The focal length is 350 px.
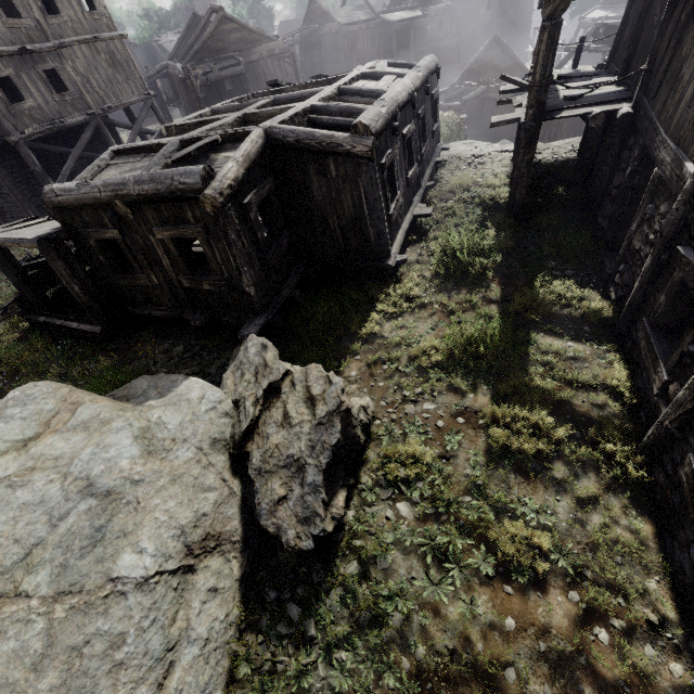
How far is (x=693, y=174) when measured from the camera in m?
4.57

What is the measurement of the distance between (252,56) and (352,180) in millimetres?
30776

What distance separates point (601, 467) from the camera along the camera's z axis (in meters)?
4.76

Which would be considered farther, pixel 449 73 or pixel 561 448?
pixel 449 73

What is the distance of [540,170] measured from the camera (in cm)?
1230

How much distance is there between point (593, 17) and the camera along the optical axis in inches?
1384

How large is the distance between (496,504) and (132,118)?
98.6 ft

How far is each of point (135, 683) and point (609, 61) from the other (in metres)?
17.3

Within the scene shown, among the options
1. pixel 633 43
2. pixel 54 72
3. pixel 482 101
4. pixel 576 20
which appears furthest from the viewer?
pixel 576 20

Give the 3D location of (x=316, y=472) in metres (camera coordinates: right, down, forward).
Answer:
(-0.39, 1.57, 4.36)

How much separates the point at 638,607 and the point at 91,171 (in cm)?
1255

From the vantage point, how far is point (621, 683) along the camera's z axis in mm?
3307

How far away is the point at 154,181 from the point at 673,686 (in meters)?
9.65

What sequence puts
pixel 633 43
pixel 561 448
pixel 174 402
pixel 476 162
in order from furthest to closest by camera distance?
pixel 476 162, pixel 633 43, pixel 174 402, pixel 561 448

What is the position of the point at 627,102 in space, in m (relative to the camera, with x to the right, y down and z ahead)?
(6.45, -5.63, 7.99)

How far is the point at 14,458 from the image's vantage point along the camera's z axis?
425cm

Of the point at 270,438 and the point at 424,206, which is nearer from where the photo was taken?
the point at 270,438

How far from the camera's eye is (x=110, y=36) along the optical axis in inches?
754

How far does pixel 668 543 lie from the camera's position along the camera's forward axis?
3961 mm

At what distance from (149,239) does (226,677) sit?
7602mm

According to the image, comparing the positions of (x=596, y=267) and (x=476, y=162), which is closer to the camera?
(x=596, y=267)

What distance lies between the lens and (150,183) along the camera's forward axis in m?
6.48

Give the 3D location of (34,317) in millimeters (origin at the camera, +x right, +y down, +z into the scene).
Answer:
(-9079, -865, 10070)
